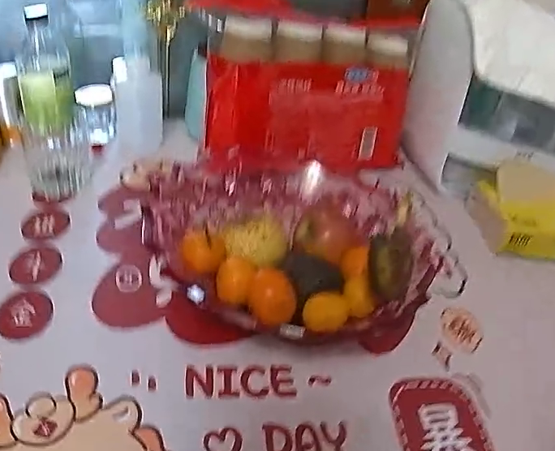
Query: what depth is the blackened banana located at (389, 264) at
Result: 422 mm or so.
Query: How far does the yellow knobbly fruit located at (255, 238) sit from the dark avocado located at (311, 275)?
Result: Straight line: 63 mm.
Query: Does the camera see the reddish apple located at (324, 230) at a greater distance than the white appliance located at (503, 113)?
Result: No
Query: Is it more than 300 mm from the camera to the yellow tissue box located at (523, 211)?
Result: Yes
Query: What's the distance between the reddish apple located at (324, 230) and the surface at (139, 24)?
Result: About 437 mm, straight-line.
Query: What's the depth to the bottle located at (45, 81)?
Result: The bottle located at (45, 81) sits about 581 mm away.
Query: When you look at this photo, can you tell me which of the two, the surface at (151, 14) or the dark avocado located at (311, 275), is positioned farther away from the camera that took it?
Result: I'd go with the surface at (151, 14).
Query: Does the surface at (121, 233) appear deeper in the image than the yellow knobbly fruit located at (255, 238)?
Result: Yes
